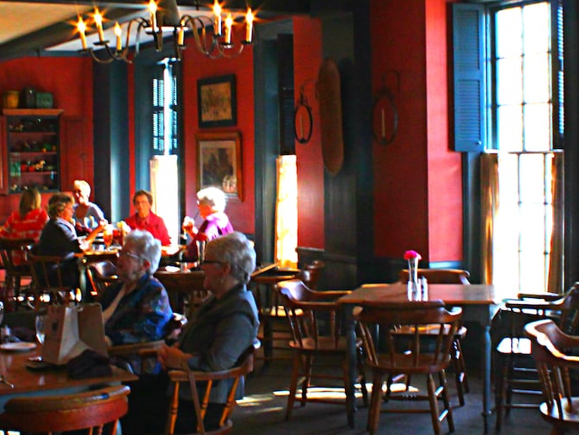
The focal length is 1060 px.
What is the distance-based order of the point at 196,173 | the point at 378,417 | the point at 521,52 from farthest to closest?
the point at 196,173 > the point at 521,52 > the point at 378,417

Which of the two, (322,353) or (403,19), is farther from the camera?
(403,19)

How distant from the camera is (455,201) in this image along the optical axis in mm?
8265

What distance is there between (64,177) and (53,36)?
385 cm

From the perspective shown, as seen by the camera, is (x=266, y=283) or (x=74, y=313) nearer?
(x=74, y=313)

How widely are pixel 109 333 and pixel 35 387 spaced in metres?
1.02

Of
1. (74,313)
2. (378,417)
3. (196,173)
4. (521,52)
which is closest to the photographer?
(74,313)

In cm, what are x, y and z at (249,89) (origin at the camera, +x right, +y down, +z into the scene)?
(-43, -139, 1143)

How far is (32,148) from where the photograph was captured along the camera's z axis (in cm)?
1446

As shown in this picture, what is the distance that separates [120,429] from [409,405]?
9.39 ft

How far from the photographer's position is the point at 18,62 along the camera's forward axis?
14.4 metres

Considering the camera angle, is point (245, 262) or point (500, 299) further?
point (500, 299)

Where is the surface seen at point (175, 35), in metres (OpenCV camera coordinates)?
(-0.64, -1.03, 5.94)

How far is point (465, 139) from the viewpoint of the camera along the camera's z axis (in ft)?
26.8

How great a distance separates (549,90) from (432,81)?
2.92 ft

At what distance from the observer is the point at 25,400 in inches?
150

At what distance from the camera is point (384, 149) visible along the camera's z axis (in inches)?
336

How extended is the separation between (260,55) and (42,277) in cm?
329

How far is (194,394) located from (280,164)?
21.6ft

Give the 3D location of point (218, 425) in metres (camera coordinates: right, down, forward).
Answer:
(-0.32, 0.93, 4.78)

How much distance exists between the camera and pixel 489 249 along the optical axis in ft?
26.9

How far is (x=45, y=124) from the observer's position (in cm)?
1451

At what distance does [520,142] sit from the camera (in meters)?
8.03
